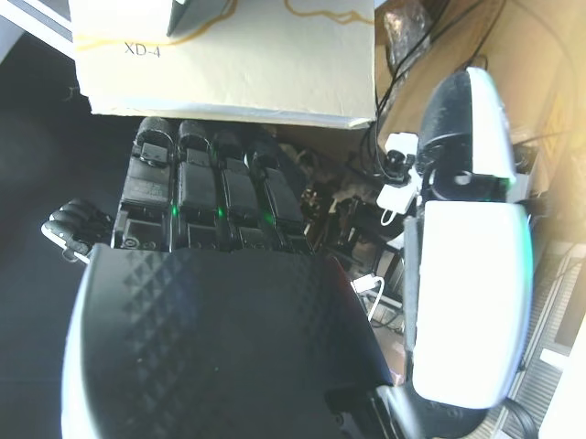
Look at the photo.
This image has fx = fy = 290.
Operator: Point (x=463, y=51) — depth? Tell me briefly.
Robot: The depth is 52.6 cm.
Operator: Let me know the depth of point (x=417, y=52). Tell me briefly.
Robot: I'd estimate 63.6 cm.
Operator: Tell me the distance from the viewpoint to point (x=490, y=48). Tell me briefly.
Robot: 48.0 cm from the camera.
